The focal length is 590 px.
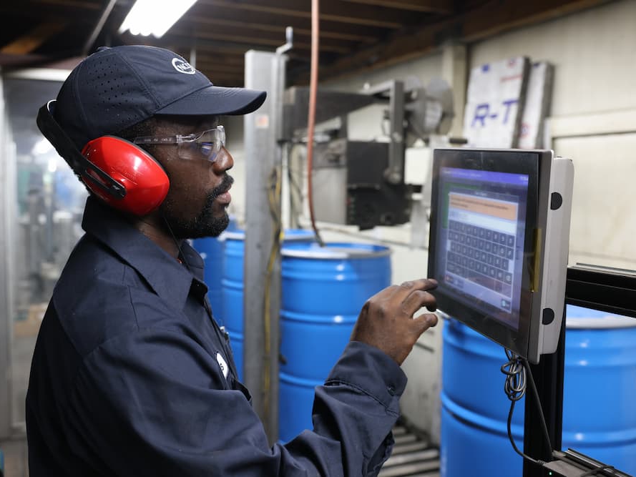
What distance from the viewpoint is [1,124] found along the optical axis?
133 inches

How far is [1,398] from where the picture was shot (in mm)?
3585

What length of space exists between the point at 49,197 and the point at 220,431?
152 inches

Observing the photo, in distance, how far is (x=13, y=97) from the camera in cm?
379

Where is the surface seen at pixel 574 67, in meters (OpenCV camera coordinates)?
(1.19, -0.79, 2.75)

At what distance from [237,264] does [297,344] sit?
69 cm

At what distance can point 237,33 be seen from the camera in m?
3.99

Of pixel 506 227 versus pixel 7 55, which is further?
pixel 7 55

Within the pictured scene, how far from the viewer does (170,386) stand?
0.86m

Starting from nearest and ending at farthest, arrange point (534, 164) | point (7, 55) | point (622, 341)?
1. point (534, 164)
2. point (622, 341)
3. point (7, 55)

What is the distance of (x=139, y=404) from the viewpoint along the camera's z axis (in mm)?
845

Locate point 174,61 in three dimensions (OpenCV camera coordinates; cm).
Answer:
(-27, -33, 109)

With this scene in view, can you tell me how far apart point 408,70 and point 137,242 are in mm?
3268

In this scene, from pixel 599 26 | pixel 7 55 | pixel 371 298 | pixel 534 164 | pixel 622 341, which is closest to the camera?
pixel 534 164

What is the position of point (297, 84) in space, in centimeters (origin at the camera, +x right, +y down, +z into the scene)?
(-19, -139, 531)

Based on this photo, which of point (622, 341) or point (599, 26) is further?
point (599, 26)

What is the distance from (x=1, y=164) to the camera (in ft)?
11.2

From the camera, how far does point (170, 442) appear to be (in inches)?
33.5

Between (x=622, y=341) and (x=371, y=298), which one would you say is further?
(x=622, y=341)

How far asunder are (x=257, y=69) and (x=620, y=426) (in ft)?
6.45

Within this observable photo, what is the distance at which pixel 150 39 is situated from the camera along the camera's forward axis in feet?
13.5

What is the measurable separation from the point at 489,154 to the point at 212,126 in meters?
0.53

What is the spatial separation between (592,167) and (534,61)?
66 cm
